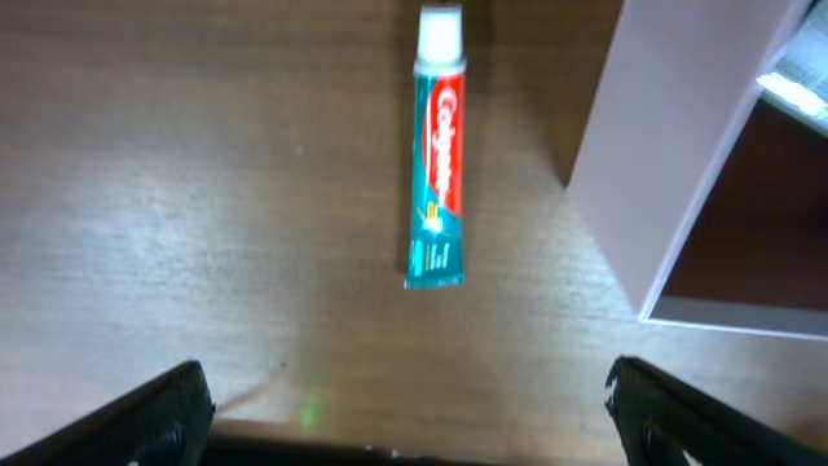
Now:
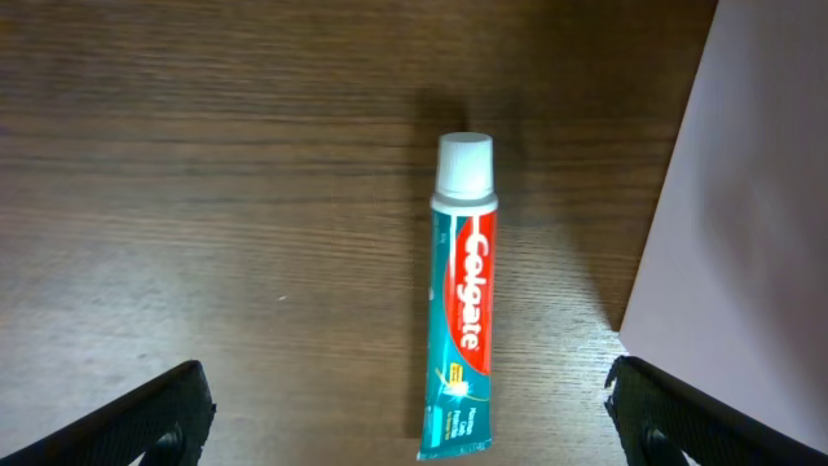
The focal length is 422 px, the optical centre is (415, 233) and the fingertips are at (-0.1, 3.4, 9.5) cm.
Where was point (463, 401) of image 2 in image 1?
[439, 237]
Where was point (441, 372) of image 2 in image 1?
[421, 209]
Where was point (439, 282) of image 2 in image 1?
[419, 134]
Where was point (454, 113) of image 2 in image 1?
out of view
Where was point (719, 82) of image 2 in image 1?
out of view
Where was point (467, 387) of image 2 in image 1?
[442, 224]
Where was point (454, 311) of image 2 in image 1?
[430, 157]
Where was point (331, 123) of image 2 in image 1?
[332, 2]
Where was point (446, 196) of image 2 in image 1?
[424, 59]
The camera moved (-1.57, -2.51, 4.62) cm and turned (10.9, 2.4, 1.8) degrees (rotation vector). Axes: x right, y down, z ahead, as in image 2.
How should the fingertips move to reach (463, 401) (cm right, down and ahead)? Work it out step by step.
Same point in image 1: (439, 237)
Lens distortion: small
With the camera's turn undone = (439, 237) rotated by (-10.9, -2.4, -1.8) degrees = (423, 318)
Shift in y = 318 - 401 = -83 px
Pixels from centre = 318 - 233 = 85 px
Depth = (focal length * move down - pixels from centre * move ahead) / shift = (422 * (-2.51) - 85 * 4.62) / (-83) = (-1059.22 - 392.7) / (-83) = -1451.92 / (-83) = 17.5 cm
Right of the camera = (x - centre x) * depth / focal length = (463 - 415) * 17.5 / 422 = 2.0 cm
Down from the camera = (y - centre y) * depth / focal length = (401 - 233) * 17.5 / 422 = 7.0 cm
Offset = (right, down, depth) - fingertips = (2.0, 7.0, 17.5) - (-0.1, 3.4, 9.5) = (2.1, 3.6, 8.0) cm
Is that point where the fingertips would close? no
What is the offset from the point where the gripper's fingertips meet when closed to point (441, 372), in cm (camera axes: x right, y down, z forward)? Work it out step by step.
Same point in image 1: (421, 209)
Lens distortion: small
With the camera's turn undone = (421, 209) rotated by (-10.9, -2.4, -1.8) degrees = (404, 290)
Shift in y = 290 - 372 = -82 px
Pixels from centre = 290 - 233 = 57 px
Depth = (focal length * move down - pixels from centre * move ahead) / shift = (422 * (-2.51) - 57 * 4.62) / (-82) = (-1059.22 - 263.34) / (-82) = -1322.56 / (-82) = 16.1 cm
Right of the camera = (x - centre x) * depth / focal length = (441 - 415) * 16.1 / 422 = 1.0 cm
Down from the camera = (y - centre y) * depth / focal length = (372 - 233) * 16.1 / 422 = 5.3 cm
Offset = (right, down, depth) - fingertips = (1.0, 5.3, 16.1) - (-0.1, 3.4, 9.5) = (1.1, 1.9, 6.6) cm
Is that point where the fingertips would close? no
